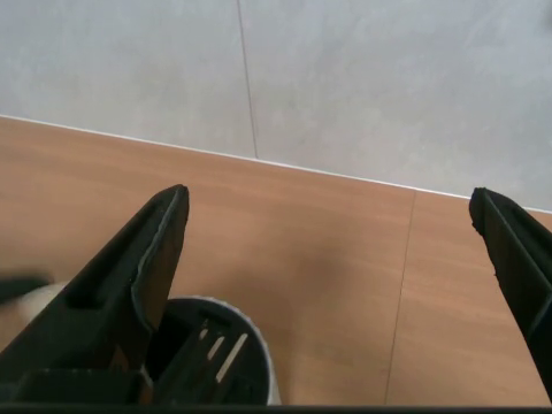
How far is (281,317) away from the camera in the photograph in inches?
19.13

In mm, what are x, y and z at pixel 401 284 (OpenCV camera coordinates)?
(175, 108, 509)

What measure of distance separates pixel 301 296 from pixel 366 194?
228mm

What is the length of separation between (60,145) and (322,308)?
696 millimetres

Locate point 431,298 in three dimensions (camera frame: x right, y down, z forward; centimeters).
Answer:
(20.8, 12.2, 48.6)

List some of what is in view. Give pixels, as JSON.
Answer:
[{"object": "holder", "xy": [220, 357]}]

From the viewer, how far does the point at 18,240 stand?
0.647 m

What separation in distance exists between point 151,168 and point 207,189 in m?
0.140

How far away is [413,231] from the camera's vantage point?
578 millimetres

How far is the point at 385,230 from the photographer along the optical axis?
1.926 ft

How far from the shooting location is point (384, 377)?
0.414 m

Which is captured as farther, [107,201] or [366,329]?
[107,201]

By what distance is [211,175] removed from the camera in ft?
2.388

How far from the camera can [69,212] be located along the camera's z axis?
0.693m

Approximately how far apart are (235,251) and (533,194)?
1.651 ft

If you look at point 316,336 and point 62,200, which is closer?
point 316,336

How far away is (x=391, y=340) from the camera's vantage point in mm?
448
